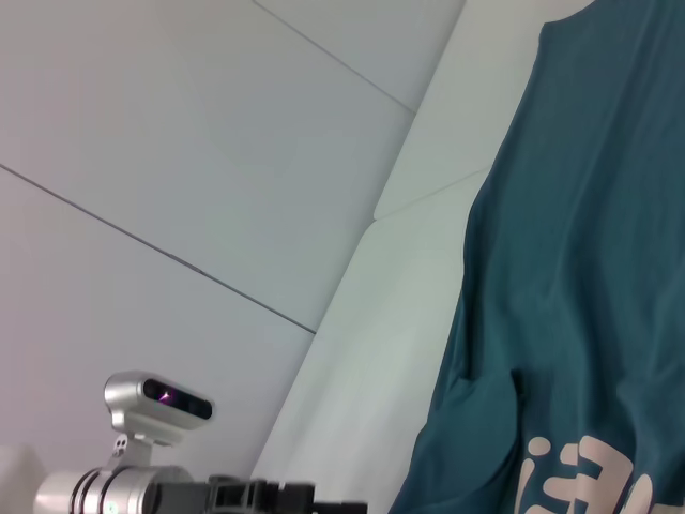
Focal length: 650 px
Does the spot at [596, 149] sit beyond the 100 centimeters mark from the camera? no
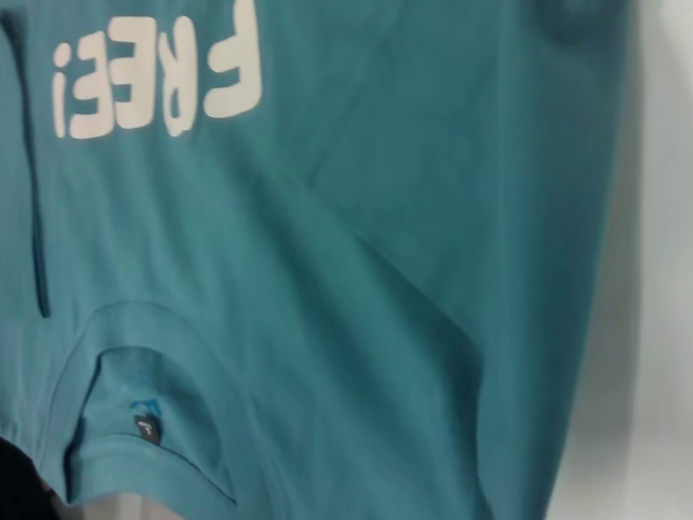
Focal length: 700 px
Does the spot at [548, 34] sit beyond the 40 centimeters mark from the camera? no
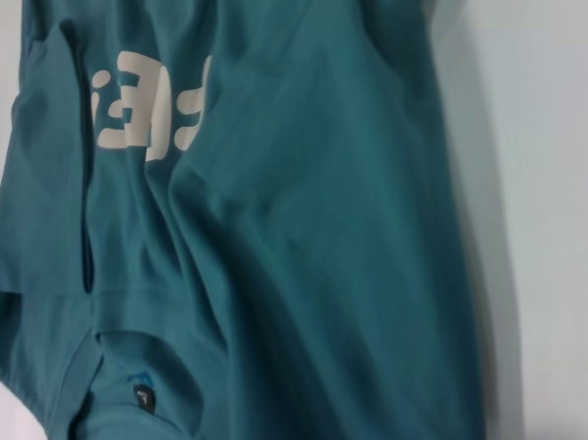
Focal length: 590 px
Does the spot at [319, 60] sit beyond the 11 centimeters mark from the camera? yes
